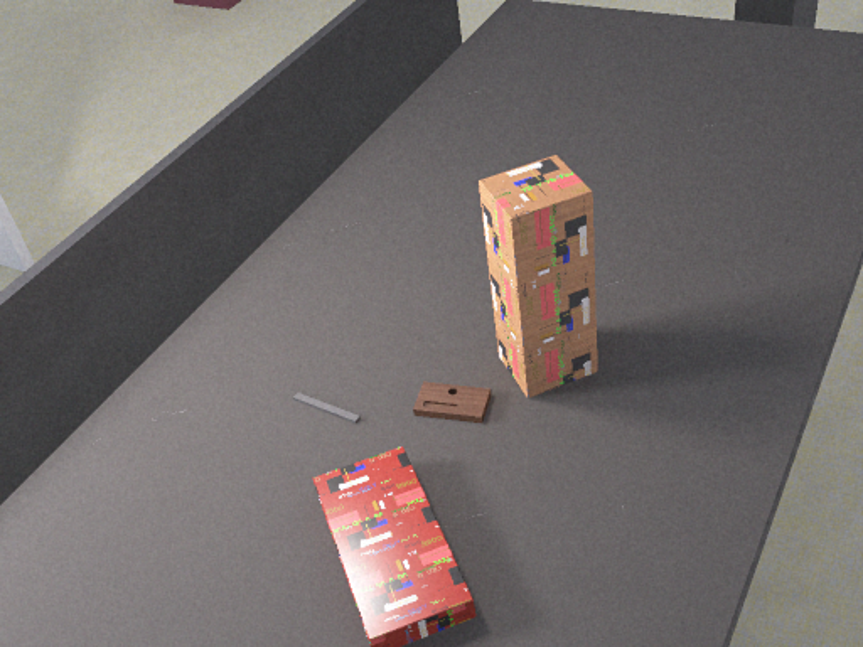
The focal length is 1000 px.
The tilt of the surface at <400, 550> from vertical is 90°.
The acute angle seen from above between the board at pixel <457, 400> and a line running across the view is 16°.
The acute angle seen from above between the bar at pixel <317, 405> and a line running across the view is 32°.
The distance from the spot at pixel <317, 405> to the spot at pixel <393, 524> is 21.7 cm.
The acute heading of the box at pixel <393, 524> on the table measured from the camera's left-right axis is 70°.
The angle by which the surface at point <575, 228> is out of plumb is 0°.
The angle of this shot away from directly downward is 49°.
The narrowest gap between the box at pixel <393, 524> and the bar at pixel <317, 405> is 7.9 cm.
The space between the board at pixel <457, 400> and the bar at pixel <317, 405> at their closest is 6.0 cm.
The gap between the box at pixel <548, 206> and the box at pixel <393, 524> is 15.4 cm.
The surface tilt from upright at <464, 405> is 88°.
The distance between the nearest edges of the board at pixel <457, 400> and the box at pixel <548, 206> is 3.3 cm.
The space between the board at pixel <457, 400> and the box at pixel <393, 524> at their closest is 6.8 cm.
